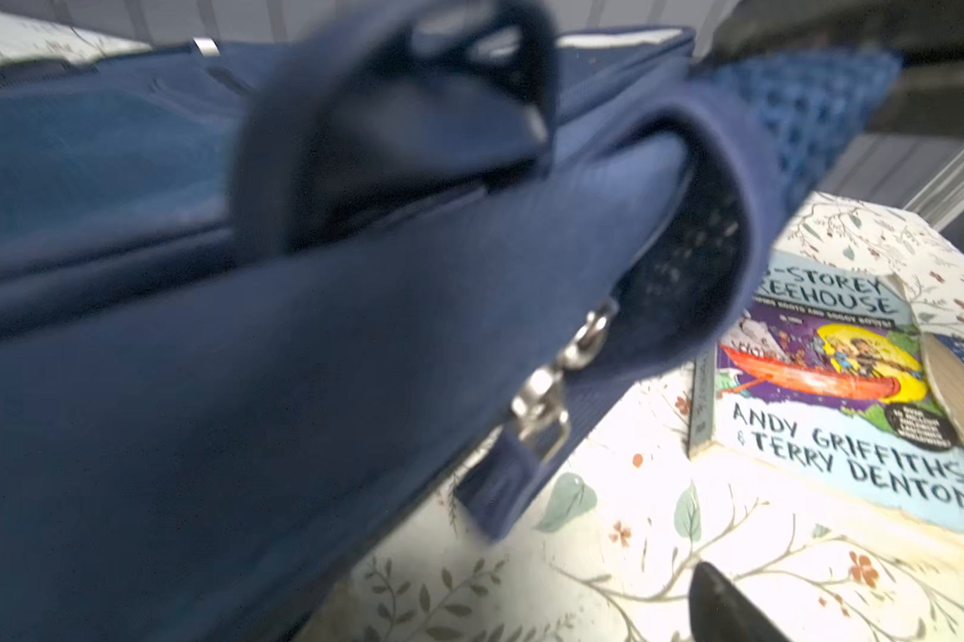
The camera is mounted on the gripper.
### Work out how far left or right the Treehouse book at 845,433 is from the claw. Tell me briefly.
16.9 cm to the right.

### Would the hand remain short of the Treehouse book at 845,433 following a 20 cm forward move along its axis? Reply YES or NO.
NO

